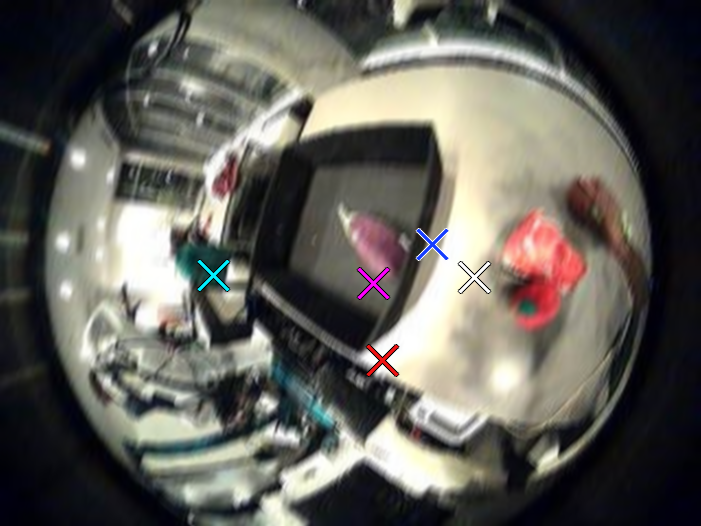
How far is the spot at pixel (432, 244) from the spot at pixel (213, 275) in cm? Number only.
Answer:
238.8
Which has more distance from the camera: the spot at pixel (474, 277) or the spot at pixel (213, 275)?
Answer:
spot at pixel (213, 275)
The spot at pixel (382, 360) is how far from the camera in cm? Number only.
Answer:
34.0
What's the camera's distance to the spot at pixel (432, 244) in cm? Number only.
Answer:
30.4
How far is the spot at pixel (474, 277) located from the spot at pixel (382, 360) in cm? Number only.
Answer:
26.7
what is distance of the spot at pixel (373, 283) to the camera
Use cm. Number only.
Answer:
36.2
